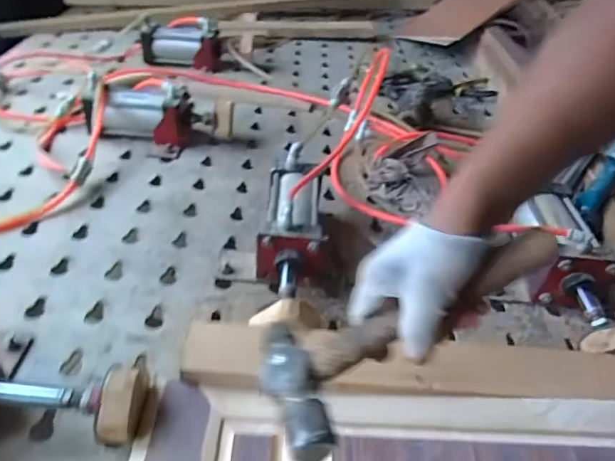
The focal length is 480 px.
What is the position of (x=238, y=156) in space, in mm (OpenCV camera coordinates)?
(-155, -165, 1061)

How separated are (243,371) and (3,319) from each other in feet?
1.245

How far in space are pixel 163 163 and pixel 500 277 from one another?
2.612ft

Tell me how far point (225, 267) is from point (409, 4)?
156.9 cm

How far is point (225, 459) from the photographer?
0.505 metres

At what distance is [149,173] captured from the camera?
972mm

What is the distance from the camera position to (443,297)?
0.352 meters

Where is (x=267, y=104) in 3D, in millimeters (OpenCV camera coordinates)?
(-104, -325, 1245)

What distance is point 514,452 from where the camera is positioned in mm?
518

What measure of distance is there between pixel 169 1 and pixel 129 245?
1159 millimetres

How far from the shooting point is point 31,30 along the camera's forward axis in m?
1.464

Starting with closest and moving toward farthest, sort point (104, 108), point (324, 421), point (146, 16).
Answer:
point (324, 421), point (104, 108), point (146, 16)

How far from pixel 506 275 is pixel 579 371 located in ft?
1.023

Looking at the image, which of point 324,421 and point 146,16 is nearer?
point 324,421

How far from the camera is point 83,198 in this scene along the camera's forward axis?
884 millimetres

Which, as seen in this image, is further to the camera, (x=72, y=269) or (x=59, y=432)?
(x=72, y=269)

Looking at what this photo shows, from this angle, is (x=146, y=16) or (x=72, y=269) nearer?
(x=72, y=269)

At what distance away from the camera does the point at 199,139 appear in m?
1.079

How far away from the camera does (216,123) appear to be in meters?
1.053

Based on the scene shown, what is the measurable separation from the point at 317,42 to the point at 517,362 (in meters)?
1.300

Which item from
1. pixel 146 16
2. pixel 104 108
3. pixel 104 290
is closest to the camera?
pixel 104 290

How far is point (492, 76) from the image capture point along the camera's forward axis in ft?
4.624

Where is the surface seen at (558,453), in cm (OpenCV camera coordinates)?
(26.5, 23.7, 51.8)
